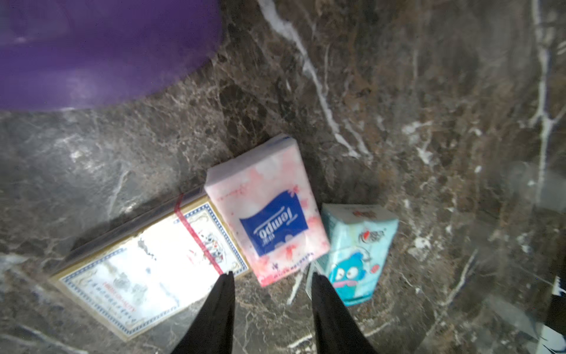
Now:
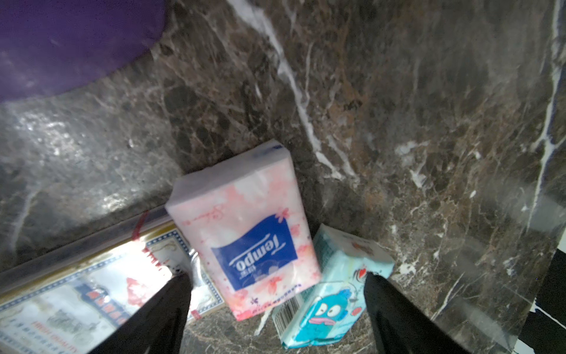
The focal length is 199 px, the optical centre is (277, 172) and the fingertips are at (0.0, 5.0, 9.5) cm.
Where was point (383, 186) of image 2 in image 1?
[394, 162]
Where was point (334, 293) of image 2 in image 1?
[346, 258]
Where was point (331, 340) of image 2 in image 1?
[361, 298]
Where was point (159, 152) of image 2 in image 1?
[214, 137]
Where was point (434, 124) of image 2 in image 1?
[435, 106]
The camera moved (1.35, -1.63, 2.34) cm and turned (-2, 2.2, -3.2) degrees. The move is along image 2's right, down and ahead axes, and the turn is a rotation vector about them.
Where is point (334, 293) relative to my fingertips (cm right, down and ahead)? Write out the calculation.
Same point in image 1: (346, 258)
Lens distortion: small
With the camera's turn undone = (346, 258) rotated by (2, -2.2, 3.2) degrees = (332, 252)
Parallax in y = 252 - 293 = -41 px
Pixels from centre = 252 - 172 = 80 px
Depth = (focal length · move down - pixels from centre · move ahead) / parallax = (199 · (-1.63) - 80 · 2.34) / (-41) = (-324.37 - 187.2) / (-41) = -511.57 / (-41) = 12.5 cm
Right of the camera ≈ 3.5 cm
Down from the camera ≈ 7.2 cm
Offset = (right, down, depth) - fingertips = (3.5, 7.2, 12.5) - (0.0, 5.0, 9.5) = (3.5, 2.2, 3.0) cm
Between the fingers? no
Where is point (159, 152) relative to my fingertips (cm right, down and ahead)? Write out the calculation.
Same point in image 1: (214, 137)
Lens distortion: small
With the camera's turn undone = (214, 137) rotated by (2, -2.2, 3.2) degrees = (207, 126)
Parallax in x = 207 - 159 = 48 px
Pixels from centre = 207 - 277 = -70 px
Depth = (focal length · move right - pixels from centre · move ahead) / parallax = (199 · 1.35 - (-70) · 2.34) / 48 = (268.65 - (-163.8)) / 48 = 432.45 / 48 = 9.0 cm
Right of the camera = (x - centre x) · depth / focal length = (159 - 277) · 9.0 / 199 = -5.3 cm
Down from the camera = (y - centre y) · depth / focal length = (152 - 172) · 9.0 / 199 = -0.9 cm
Offset = (right, down, depth) - fingertips = (-5.3, -0.9, 9.0) - (0.0, 5.0, 9.5) = (-5.3, -5.9, -0.5) cm
Between the fingers? no
